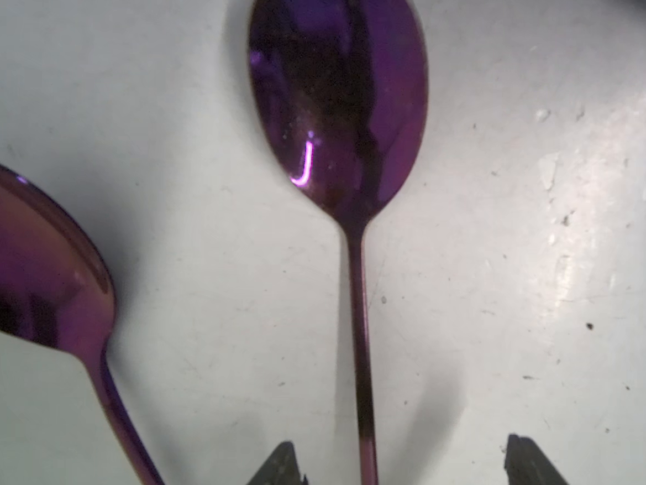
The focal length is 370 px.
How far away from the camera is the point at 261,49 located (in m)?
0.09

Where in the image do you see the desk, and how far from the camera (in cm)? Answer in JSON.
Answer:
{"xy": [594, 255], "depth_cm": 9.2}

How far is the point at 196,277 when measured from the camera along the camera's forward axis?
0.353 feet

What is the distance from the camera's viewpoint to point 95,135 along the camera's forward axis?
10.3cm

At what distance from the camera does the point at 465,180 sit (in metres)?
0.09

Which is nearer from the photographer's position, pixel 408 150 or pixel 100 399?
pixel 408 150

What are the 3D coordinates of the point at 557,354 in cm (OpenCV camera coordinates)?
(7.0, 3.1, 9.9)

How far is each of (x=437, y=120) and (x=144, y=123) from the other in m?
0.07

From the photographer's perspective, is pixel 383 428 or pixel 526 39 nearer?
pixel 526 39

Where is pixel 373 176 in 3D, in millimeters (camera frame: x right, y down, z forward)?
(14, -15, 93)

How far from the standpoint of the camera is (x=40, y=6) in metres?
0.10

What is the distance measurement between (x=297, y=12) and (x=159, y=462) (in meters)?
0.12

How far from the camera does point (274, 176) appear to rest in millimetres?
99

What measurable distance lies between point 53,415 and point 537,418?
14.1 cm

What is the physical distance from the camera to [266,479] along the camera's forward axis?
0.268 ft

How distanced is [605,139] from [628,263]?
0.111ft

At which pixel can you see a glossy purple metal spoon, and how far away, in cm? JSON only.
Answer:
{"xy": [338, 71], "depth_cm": 8.8}

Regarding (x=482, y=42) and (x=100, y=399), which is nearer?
(x=482, y=42)

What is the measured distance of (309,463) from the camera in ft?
0.38
